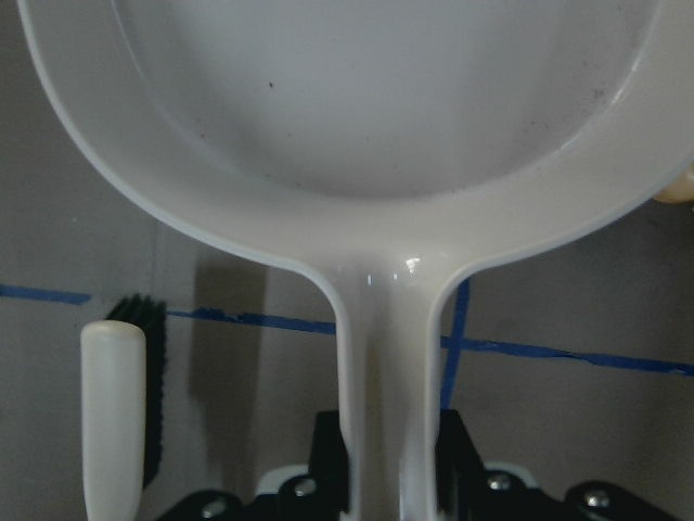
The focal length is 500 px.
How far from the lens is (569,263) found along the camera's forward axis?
41.9 centimetres

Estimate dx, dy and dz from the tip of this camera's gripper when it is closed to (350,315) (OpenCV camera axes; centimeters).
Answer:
(-1.1, -4.0, 0.2)

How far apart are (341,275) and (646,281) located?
355 millimetres

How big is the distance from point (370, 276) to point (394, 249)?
1.4 centimetres

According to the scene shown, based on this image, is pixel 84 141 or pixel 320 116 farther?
pixel 320 116

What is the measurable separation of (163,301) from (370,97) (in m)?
0.29

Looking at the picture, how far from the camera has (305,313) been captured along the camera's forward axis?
425 mm

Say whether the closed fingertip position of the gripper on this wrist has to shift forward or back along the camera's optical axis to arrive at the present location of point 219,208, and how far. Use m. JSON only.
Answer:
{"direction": "forward", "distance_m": 0.026}

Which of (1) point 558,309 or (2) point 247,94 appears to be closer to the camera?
(2) point 247,94

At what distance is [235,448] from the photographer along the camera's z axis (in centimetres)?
44.9

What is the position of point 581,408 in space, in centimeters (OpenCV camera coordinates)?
(20.3, 12.9, 43.9)

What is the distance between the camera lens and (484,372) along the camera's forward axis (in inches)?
17.15

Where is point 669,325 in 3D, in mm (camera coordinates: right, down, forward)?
(270, 54, 423)

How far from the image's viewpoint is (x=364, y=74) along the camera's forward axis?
0.21 m

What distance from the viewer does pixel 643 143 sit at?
173mm

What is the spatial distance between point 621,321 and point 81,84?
0.42 metres

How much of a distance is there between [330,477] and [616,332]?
383 mm

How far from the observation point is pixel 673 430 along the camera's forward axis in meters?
0.44

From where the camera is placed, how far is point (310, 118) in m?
0.21

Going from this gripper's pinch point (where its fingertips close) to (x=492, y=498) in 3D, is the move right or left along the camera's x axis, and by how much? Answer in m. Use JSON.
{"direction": "right", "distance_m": 0.019}

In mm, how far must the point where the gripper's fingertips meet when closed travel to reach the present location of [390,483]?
13

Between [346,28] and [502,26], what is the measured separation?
0.06 metres

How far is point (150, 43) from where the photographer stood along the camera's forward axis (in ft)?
0.68

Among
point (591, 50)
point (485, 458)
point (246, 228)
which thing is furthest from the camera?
point (485, 458)

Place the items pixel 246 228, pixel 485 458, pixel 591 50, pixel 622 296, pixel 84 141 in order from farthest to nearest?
pixel 485 458
pixel 622 296
pixel 591 50
pixel 246 228
pixel 84 141

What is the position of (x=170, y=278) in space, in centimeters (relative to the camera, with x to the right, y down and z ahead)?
(-15.0, 1.5, 42.3)
